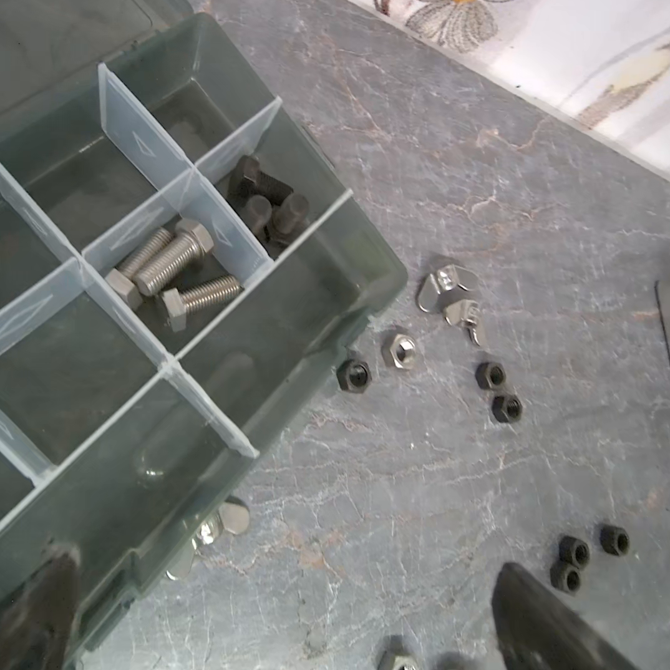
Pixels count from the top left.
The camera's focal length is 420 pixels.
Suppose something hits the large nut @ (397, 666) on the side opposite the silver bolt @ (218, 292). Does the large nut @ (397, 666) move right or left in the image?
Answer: Left.
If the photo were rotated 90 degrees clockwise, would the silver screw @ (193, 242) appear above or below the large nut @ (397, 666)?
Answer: Above.
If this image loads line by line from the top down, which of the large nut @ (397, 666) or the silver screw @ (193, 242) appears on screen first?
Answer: The silver screw.
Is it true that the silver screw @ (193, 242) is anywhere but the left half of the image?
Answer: No.
